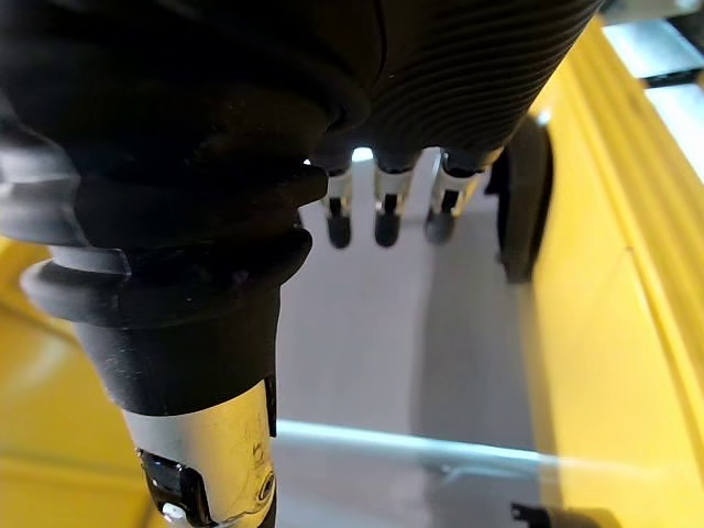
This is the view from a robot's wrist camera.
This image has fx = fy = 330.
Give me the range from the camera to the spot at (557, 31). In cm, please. Around 6.7 cm.
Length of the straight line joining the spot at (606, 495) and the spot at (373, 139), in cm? It's about 14.5 cm.
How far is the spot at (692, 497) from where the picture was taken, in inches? 3.4 in from the camera.
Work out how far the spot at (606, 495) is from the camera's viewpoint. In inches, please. Close to 4.5 in.
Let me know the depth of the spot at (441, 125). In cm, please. Estimated at 9.0 cm.
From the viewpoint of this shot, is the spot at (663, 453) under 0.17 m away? Yep.
